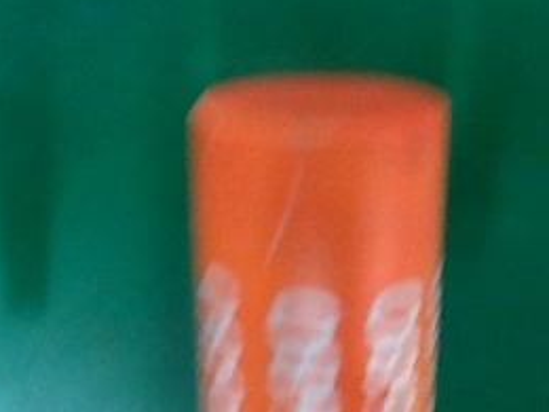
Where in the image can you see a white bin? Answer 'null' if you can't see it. null
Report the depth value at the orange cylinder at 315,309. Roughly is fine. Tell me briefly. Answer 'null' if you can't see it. I'd say 14cm.
